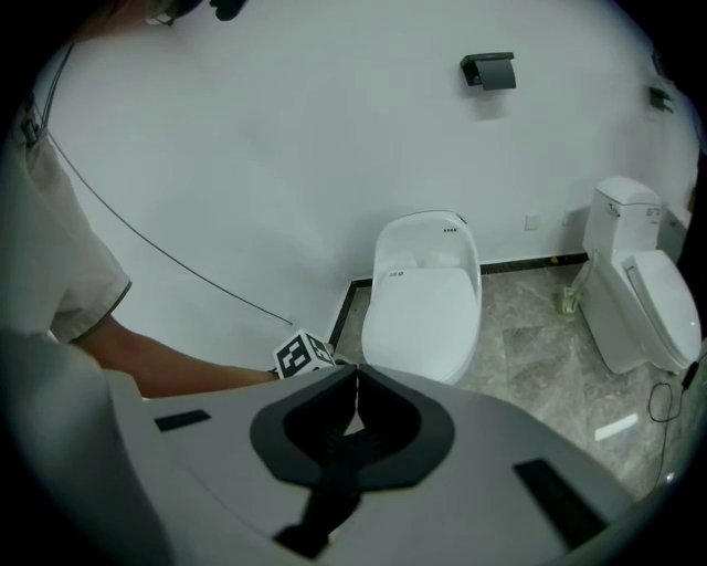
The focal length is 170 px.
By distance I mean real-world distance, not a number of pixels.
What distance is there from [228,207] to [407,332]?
879mm

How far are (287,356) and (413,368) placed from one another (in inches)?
13.84

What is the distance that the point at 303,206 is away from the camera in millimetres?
941

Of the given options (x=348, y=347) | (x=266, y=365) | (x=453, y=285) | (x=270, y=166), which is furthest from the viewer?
(x=348, y=347)

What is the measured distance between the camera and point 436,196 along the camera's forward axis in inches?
27.41

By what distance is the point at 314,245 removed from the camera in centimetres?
106.0

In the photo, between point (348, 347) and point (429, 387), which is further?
point (348, 347)

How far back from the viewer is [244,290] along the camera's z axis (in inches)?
25.67

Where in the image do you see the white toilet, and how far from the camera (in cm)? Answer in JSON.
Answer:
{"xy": [425, 297], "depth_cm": 53.4}

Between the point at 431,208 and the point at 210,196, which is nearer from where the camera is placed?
the point at 210,196

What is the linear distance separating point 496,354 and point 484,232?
623 millimetres

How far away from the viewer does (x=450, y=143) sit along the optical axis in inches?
19.91

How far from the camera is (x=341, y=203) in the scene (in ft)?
2.868

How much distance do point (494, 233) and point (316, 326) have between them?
1.157m

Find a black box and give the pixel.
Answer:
(488, 70)

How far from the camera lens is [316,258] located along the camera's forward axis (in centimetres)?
107.2

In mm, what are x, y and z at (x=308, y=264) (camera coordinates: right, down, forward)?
(-290, -123, 1003)

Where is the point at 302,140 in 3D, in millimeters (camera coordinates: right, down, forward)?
(-261, -699, 644)

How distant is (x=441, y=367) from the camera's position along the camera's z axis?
15.39 inches
